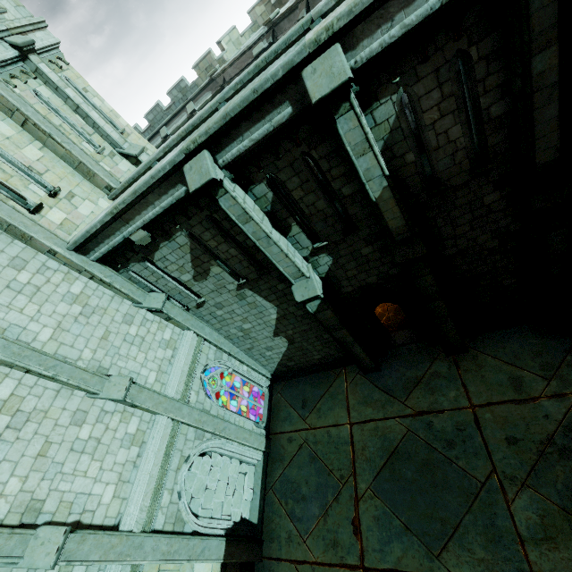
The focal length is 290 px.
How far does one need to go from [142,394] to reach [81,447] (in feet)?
5.96

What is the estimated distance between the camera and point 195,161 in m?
6.38

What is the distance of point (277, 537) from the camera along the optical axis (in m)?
10.3

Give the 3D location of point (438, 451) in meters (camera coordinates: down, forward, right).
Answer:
(5.26, 9.08, 4.84)

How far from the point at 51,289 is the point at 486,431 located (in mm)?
13653

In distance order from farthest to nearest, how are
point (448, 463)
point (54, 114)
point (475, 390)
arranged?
point (54, 114)
point (475, 390)
point (448, 463)

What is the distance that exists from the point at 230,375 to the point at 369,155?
10.7 metres

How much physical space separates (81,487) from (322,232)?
29.7ft

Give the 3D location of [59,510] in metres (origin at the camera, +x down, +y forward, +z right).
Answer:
(5.27, 6.71, -5.32)

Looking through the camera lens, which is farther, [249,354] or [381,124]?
[249,354]

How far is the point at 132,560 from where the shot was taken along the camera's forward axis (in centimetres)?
708

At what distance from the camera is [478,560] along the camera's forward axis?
732 centimetres

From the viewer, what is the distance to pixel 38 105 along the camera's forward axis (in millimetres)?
10094

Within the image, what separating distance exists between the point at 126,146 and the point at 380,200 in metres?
11.5

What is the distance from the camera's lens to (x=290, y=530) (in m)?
10.2

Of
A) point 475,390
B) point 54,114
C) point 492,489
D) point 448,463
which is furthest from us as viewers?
point 54,114

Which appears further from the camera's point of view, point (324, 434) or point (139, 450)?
point (324, 434)

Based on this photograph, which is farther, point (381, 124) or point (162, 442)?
point (162, 442)

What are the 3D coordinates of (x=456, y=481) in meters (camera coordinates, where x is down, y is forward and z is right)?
(5.76, 8.44, 5.02)

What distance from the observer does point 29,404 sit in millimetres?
7008

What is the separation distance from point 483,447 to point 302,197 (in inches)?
355

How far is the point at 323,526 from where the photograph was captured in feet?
31.9

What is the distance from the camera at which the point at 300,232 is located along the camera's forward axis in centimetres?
820
